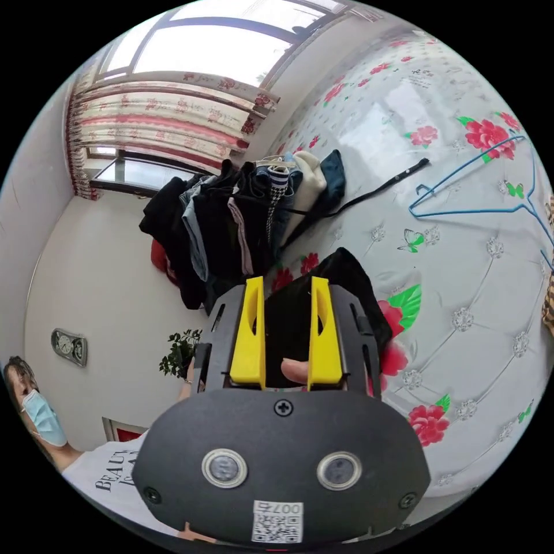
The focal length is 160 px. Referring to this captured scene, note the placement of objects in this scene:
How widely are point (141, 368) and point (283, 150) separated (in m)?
2.29

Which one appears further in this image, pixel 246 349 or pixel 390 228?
pixel 390 228

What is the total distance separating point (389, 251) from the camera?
0.27 meters

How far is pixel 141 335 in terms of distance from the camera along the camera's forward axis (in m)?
1.22

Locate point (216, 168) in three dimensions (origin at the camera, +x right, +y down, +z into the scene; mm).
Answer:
(-560, -1072, 1240)

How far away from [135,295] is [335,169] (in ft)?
6.38

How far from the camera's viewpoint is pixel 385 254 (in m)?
0.28

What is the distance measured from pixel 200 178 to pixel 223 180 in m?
0.17

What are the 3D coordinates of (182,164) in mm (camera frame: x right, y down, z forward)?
(-1087, -1363, 1381)

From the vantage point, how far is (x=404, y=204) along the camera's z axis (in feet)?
0.81

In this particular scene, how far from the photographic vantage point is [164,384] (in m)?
1.16

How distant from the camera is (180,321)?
4.847 ft

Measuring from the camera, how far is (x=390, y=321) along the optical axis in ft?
0.78

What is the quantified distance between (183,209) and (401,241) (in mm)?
565

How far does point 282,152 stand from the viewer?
101.8cm

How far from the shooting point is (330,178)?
431mm

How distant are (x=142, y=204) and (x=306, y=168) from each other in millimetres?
2265

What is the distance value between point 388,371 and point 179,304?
1793 mm

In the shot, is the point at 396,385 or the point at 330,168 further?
the point at 330,168

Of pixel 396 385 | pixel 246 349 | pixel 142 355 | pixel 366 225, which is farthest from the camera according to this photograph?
pixel 142 355

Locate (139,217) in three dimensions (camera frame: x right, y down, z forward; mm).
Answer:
(-1701, -807, 1494)

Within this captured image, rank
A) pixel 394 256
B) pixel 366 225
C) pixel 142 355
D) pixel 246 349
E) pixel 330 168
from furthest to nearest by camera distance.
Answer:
pixel 142 355 → pixel 330 168 → pixel 366 225 → pixel 394 256 → pixel 246 349

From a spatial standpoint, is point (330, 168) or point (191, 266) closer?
point (330, 168)
